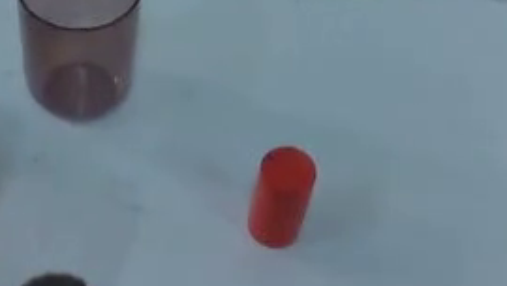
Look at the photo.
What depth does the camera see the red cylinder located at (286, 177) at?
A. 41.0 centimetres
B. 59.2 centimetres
B

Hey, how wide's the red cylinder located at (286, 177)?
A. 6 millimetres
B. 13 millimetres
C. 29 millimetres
C

